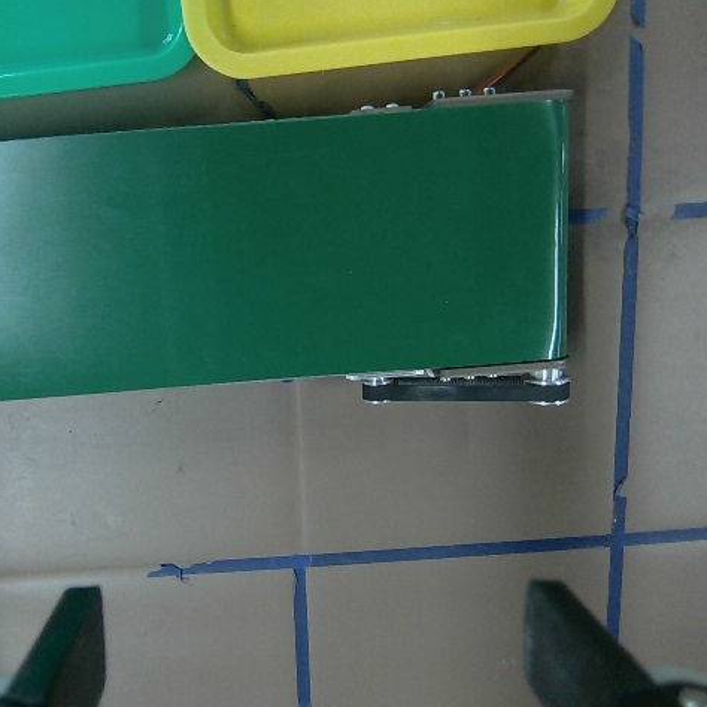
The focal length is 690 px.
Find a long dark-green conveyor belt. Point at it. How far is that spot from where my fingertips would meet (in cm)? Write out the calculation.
Where the fingertips would meet: at (312, 603), depth ≈ 16.0 cm
Long dark-green conveyor belt: at (384, 248), depth ≈ 39.6 cm
Forward = object depth - fingertip depth = 39.6 - 16.0 = 23.6 cm
Right of the fingertips ≈ 5.7 cm
Down from the fingertips ≈ -11.5 cm
Distance = √(forward² + right² + down²) = √(23.6² + 5.7² + (-11.5)²) = 26.9 cm
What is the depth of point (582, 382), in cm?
48.6
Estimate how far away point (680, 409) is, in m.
0.492
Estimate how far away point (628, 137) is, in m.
0.453
